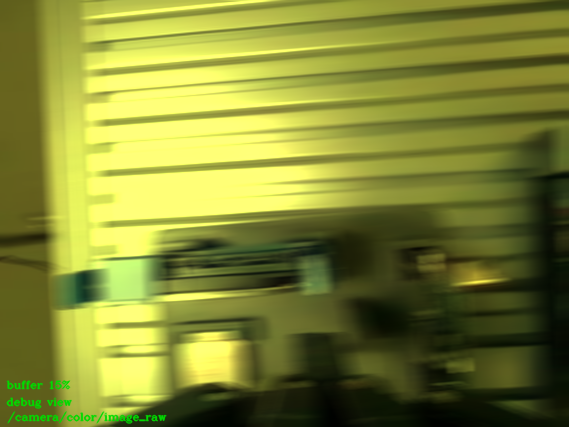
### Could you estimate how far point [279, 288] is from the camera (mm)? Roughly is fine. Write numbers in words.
two hundred twelve millimetres

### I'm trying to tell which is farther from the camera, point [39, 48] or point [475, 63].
point [39, 48]

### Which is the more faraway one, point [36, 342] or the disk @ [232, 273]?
point [36, 342]

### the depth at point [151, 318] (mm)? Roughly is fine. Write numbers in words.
three hundred seventy-eight millimetres

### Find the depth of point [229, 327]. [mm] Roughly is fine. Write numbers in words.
three hundred fifty-five millimetres

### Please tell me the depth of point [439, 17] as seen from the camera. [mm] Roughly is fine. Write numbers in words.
three hundred fifty-seven millimetres

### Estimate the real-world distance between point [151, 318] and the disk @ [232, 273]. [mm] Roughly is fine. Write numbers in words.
one hundred ninety-two millimetres

